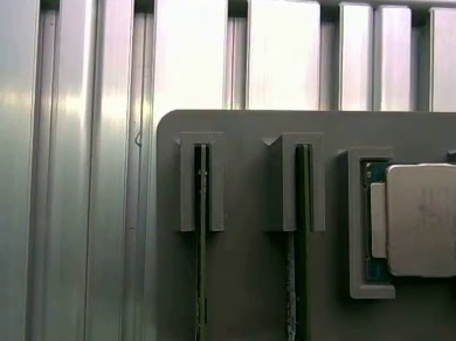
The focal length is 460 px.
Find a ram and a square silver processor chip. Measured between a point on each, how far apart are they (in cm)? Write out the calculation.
Ram: at (200, 271), depth ≈ 16.7 cm
Square silver processor chip: at (436, 221), depth ≈ 17.3 cm
Gap across the image ≈ 9.2 cm
Depth gap = 17.3 − 16.7 = 0.6 cm
Distance = √(gap across the image² + depth gap²) = √(9.2² + 0.6²) = 9.2 cm
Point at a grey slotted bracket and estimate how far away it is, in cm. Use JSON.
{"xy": [200, 185], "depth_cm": 16.6}
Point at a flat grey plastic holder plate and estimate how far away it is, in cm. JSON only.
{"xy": [251, 320], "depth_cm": 18.2}
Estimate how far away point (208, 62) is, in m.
0.194
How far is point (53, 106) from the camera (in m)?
0.194
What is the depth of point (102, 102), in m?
0.193
